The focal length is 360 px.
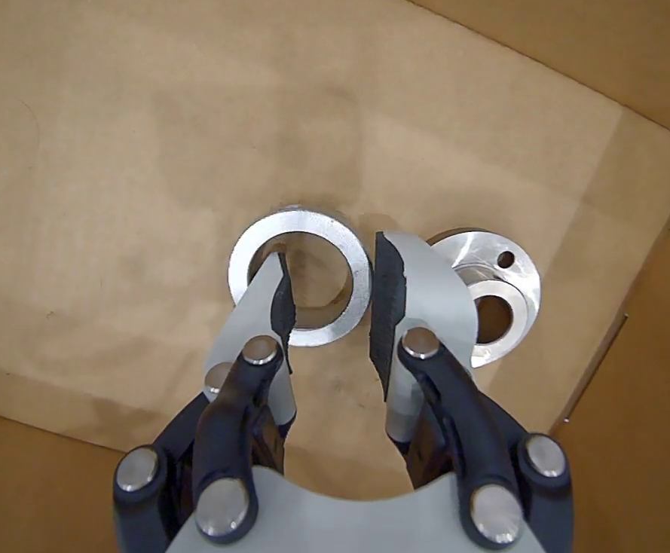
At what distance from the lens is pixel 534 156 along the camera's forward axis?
4.94 inches

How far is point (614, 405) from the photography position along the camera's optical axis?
0.443 ft

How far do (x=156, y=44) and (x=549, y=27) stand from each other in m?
0.124

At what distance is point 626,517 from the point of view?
0.117 meters

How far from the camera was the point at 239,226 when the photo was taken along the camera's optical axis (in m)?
0.137

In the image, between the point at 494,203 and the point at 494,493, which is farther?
the point at 494,203

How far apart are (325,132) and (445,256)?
0.061 m

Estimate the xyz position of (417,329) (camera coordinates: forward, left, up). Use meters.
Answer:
(0.087, -0.019, -0.013)

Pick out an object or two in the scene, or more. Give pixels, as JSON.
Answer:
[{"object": "silver flanged metal bushing", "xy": [527, 289]}, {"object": "flat silver metal ring", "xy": [296, 226]}]

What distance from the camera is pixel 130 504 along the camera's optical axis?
0.216 ft

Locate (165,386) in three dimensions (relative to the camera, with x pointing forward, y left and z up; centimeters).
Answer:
(15.9, 7.2, -4.7)

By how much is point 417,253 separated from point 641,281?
11.0 cm

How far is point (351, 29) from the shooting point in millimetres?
114

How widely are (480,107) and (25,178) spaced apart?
0.165 meters

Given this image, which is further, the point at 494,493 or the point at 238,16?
the point at 238,16

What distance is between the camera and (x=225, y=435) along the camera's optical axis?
0.071 metres

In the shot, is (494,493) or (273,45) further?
(273,45)

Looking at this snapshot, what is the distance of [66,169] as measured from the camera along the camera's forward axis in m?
0.132
